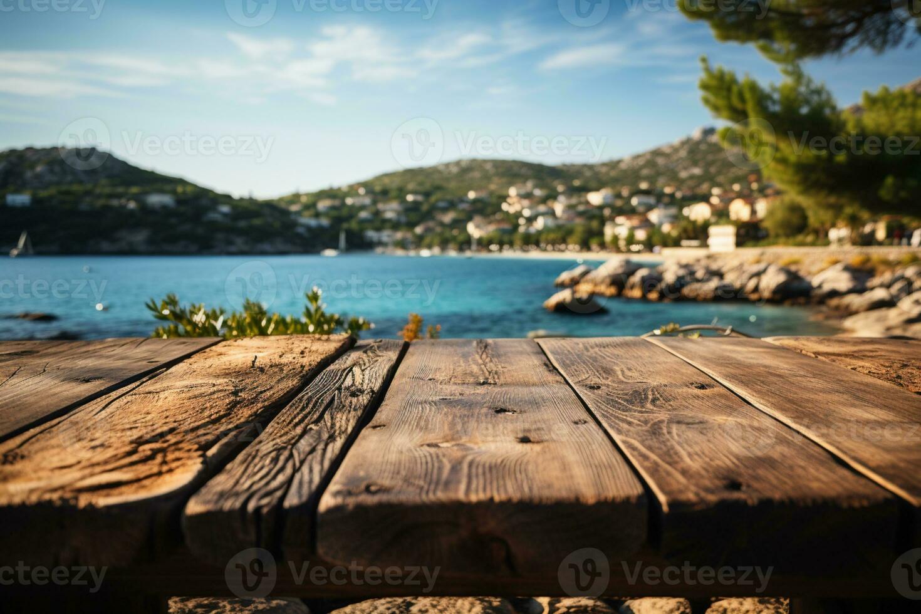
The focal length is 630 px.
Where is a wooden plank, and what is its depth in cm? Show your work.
Pixel: (726, 465)
Edges: (541, 341), (886, 567)
Apparent size = √((886 - 541)² + (567 - 341)²) = 412 px
Physical size ≈ 35.0 cm
Distance = focal length · physical size / apparent size = 630 · 35.0 / 412 = 53.5 cm
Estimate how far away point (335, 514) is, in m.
0.492
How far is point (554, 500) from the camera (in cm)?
49.5
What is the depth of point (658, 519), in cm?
50.0
